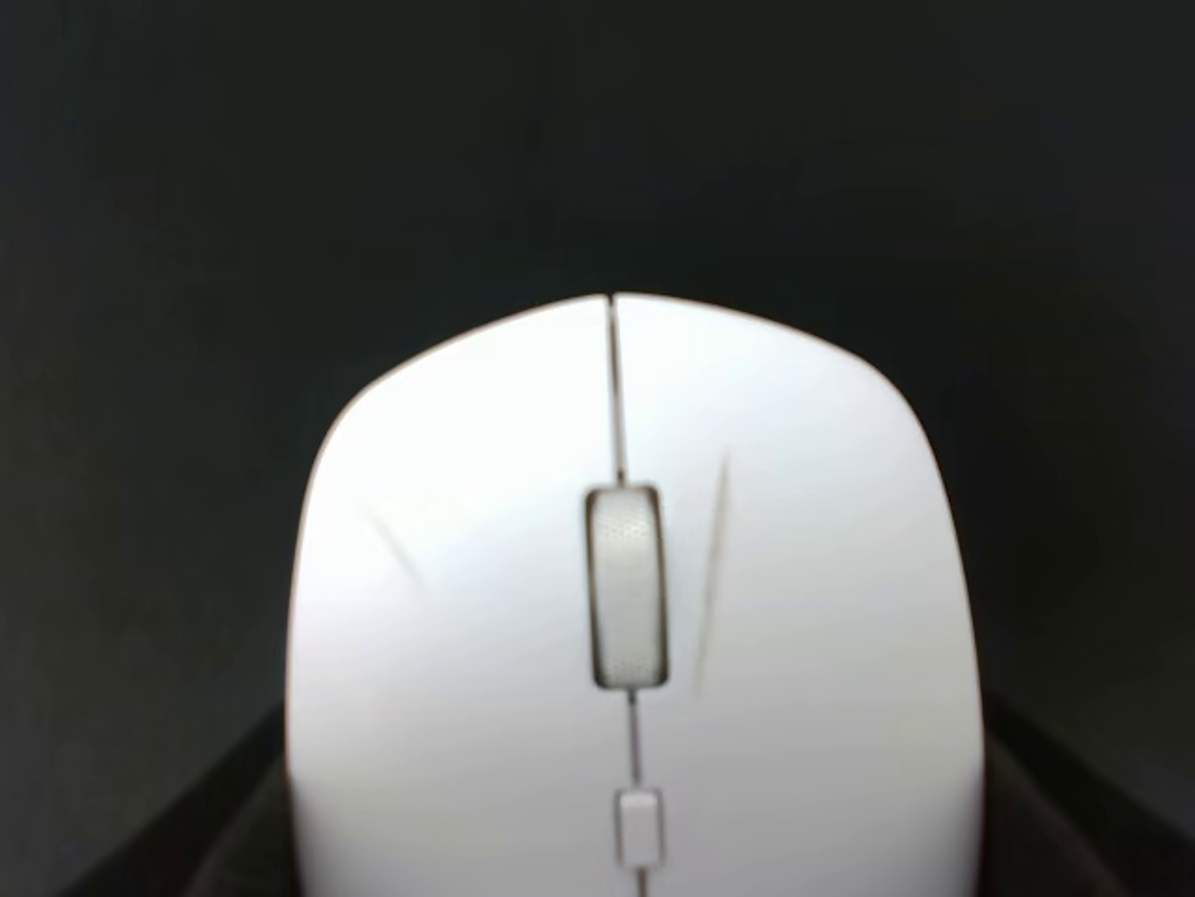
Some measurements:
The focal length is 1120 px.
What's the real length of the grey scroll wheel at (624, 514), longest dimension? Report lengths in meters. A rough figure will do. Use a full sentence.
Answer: Taking its longest dimension, the grey scroll wheel at (624, 514) measures about 0.02 meters.
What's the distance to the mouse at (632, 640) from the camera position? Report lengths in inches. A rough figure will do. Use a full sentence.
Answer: Seen from the camera, the mouse at (632, 640) lies at a depth of 4 inches.
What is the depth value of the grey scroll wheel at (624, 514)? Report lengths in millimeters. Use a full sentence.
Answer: The distance from the camera to the grey scroll wheel at (624, 514) is 102 millimeters.
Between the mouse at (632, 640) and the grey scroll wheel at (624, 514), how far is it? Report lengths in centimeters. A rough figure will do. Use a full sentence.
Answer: In the real scene, the grey scroll wheel at (624, 514) and the mouse at (632, 640) are separated by 1 centimeter, point to point.
